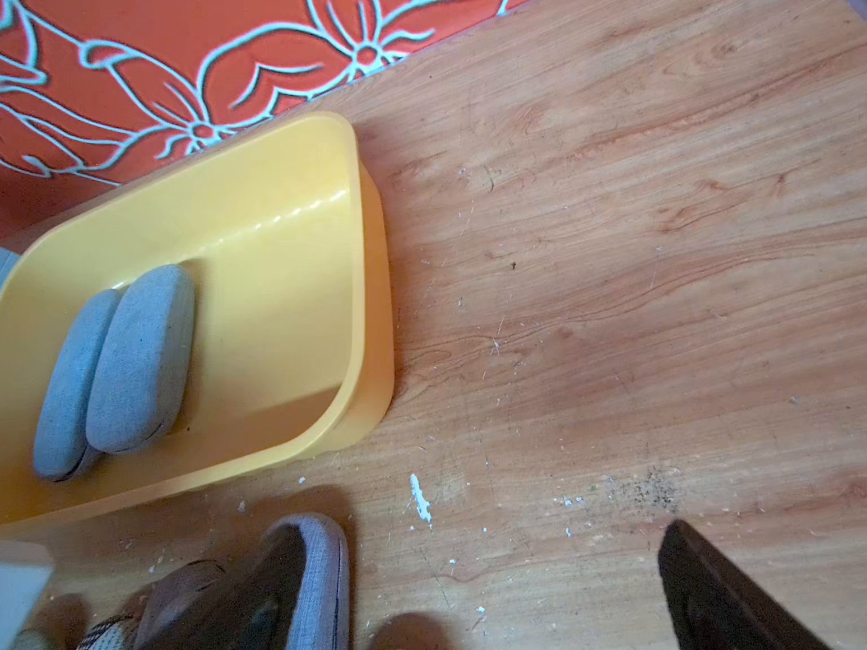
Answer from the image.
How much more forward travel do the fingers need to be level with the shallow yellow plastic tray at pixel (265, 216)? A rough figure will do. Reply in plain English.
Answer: The shallow yellow plastic tray: 30 centimetres.
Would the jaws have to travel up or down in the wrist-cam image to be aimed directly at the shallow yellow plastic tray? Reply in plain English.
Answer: The gripper should go up.
